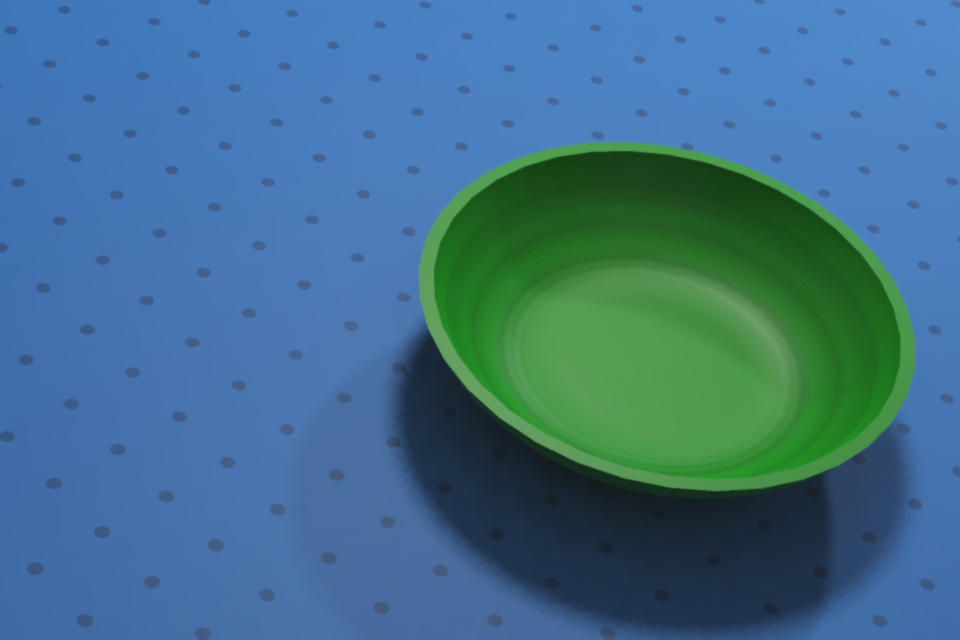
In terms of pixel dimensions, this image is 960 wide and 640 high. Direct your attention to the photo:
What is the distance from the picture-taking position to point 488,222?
0.485 m

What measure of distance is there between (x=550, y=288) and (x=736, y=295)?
4.1cm

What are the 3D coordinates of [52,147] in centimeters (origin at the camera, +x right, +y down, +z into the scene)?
(-9.4, -3.8, 50.7)

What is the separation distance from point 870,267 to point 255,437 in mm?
134

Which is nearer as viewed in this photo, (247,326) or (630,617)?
(630,617)

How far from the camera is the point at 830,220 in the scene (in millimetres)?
493

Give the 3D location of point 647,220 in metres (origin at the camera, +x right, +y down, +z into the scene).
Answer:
(0.036, -0.022, 0.502)

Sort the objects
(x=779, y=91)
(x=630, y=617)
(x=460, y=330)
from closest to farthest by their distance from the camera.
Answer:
(x=630, y=617)
(x=460, y=330)
(x=779, y=91)

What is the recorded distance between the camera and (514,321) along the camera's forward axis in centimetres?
48.0

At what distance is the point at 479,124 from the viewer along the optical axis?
534 millimetres

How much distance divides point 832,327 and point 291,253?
0.379ft

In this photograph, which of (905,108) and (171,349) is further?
(905,108)

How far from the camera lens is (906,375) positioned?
0.461m

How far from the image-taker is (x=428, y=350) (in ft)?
1.566

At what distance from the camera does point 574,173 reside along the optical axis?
1.633 feet

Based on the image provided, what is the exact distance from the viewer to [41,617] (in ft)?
1.355

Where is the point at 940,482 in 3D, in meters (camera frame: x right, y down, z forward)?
(0.094, 0.033, 0.471)

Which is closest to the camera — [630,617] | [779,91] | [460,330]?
[630,617]

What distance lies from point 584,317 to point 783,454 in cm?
5.4

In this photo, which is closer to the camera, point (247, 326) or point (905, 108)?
point (247, 326)

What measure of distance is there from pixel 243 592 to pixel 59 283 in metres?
0.089

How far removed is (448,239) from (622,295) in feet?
0.141

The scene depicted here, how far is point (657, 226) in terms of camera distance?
0.502m
